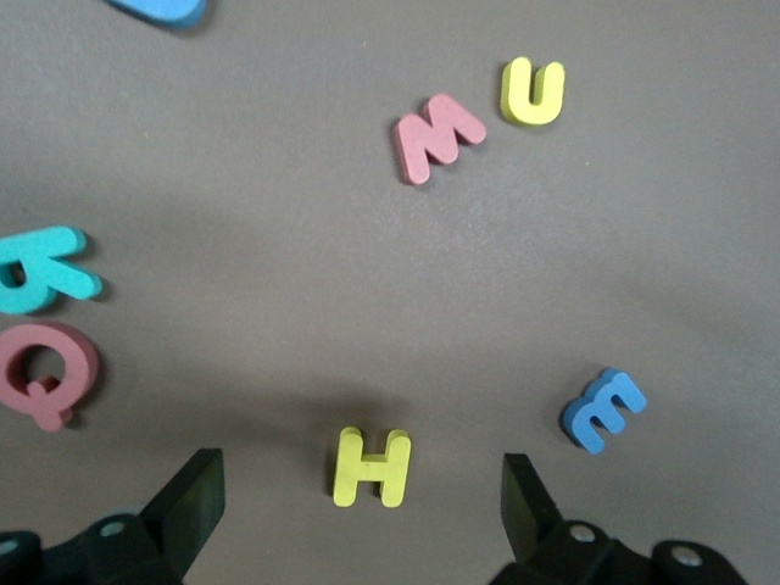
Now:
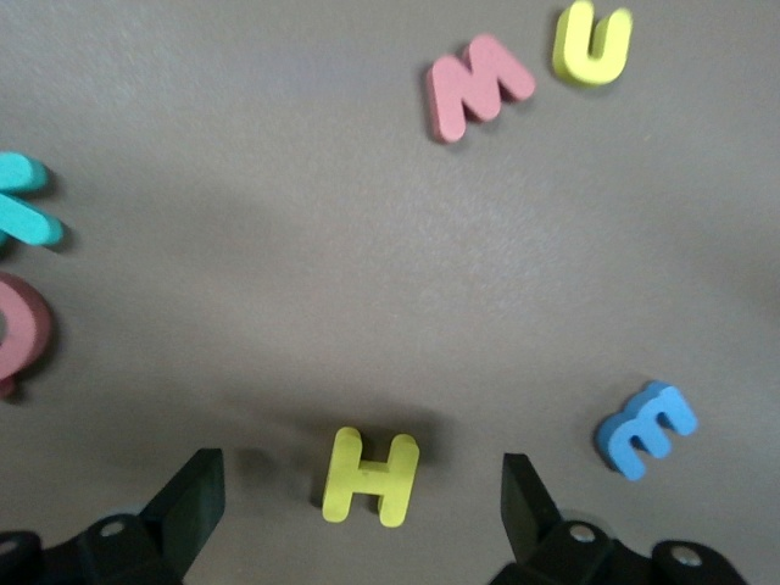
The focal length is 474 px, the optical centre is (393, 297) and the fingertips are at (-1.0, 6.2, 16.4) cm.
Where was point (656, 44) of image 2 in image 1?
[588, 86]
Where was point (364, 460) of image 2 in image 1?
[365, 454]
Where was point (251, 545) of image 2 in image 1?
[274, 530]
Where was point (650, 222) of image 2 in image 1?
[594, 235]
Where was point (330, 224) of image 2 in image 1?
[323, 260]
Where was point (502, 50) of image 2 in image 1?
[456, 105]
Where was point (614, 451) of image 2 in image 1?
[577, 430]
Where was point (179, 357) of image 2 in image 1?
[204, 378]
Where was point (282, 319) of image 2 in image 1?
[287, 341]
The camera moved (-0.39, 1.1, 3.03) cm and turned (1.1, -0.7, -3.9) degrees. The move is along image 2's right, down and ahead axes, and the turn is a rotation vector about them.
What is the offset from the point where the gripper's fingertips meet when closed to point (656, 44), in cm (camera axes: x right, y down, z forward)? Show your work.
In image 1: (588, 86)
Lens distortion: small
Without the rotation = (588, 86) rotated by (-1.1, 0.7, 3.9) degrees = (607, 110)
Disparity in y = 110 - 44 = 66 px
Pixels from centre = 110 - 297 = -187 px
Depth = (focal length * move down - pixels from centre * move ahead) / disparity = (474 * 1.1 - (-187) * 3.03) / 66 = (521.4 - (-566.61)) / 66 = 1088.01 / 66 = 16.5 cm
Right of the camera ~ 9.3 cm
Down from the camera ~ -8.9 cm
Offset = (right, down, depth) - fingertips = (9.3, -8.9, 16.5) - (-1.0, 6.2, 16.4) = (10.3, -15.1, 0.1) cm
Would the fingertips close on that exact spot? no
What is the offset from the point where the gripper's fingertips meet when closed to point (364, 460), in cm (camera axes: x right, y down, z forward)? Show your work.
In image 1: (365, 454)
Lens distortion: small
Without the rotation = (365, 454) rotated by (-1.1, 0.7, 3.9) degrees = (360, 462)
Disparity in x = 360 - 364 = -4 px, too small to triangulate
Depth by eye ~ 16.1 cm
Right of the camera = (x - centre x) * depth / focal length = (364 - 393) * 16.1 / 474 = -1.0 cm
Down from the camera = (y - centre y) * depth / focal length = (460 - 297) * 16.1 / 474 = 5.5 cm
Offset = (right, down, depth) - fingertips = (-1.0, 5.5, 16.1) - (-1.0, 6.2, 16.4) = (0.0, -0.7, -0.3) cm
Would the fingertips close on that exact spot? yes
